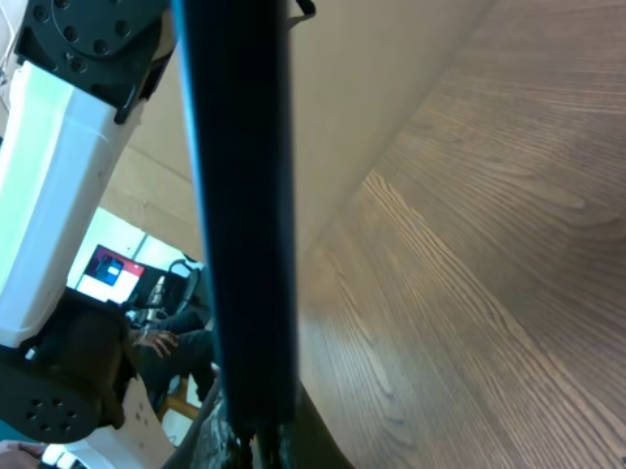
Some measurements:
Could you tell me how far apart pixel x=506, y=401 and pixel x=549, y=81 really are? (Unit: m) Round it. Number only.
0.39
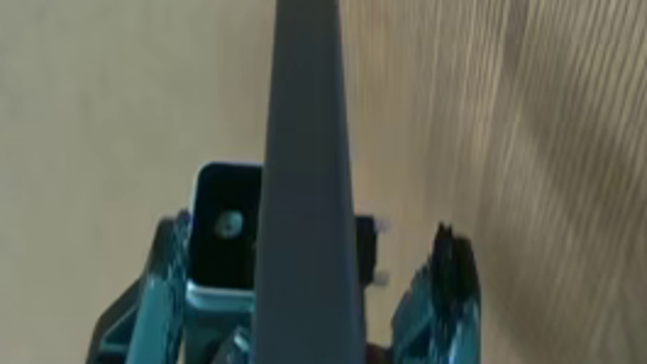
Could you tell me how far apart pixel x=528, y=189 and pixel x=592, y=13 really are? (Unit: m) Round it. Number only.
0.10
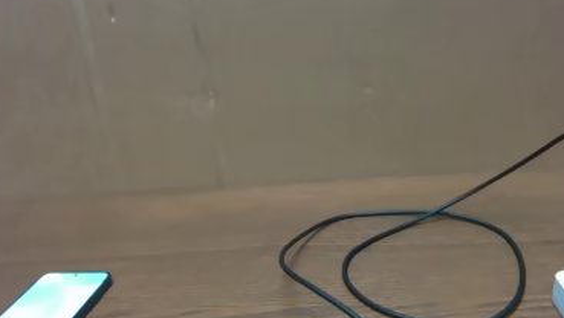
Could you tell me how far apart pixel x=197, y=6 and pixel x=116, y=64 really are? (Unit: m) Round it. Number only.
0.13
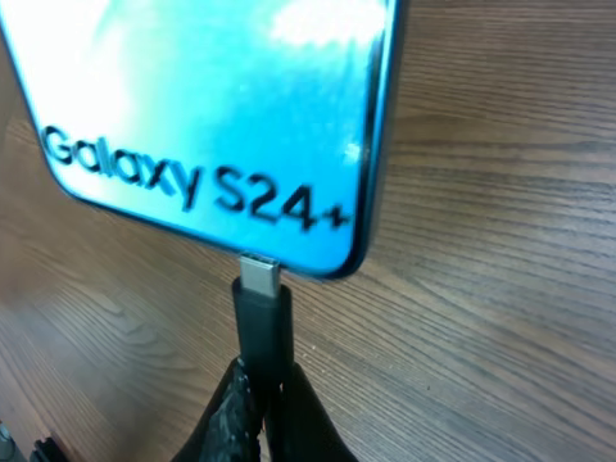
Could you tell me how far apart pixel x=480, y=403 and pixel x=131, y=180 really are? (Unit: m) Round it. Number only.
0.27
